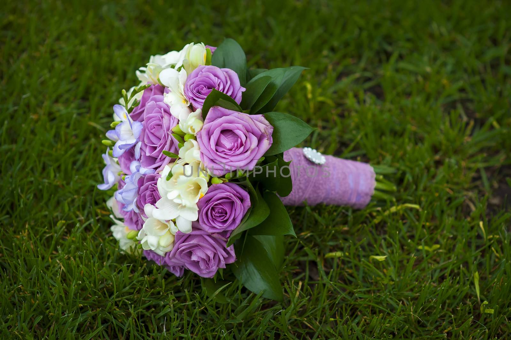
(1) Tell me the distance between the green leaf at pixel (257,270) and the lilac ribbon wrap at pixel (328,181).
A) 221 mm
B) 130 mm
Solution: B
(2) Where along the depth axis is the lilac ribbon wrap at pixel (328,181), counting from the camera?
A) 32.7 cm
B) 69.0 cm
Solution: B
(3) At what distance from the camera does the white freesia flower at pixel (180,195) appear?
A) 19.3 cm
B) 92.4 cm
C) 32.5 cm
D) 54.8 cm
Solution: D
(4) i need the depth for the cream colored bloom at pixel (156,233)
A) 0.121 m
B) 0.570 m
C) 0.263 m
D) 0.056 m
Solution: B
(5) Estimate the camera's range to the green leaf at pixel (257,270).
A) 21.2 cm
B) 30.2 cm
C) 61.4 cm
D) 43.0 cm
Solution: C
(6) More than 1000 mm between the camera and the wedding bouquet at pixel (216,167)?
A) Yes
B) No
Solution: B
